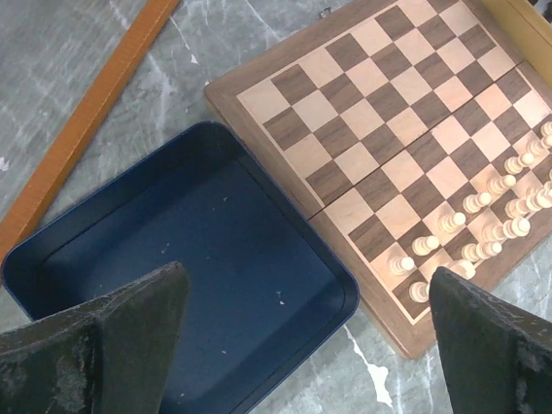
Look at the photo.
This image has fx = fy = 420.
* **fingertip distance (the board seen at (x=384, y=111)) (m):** 0.267
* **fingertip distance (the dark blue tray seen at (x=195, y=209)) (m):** 0.231
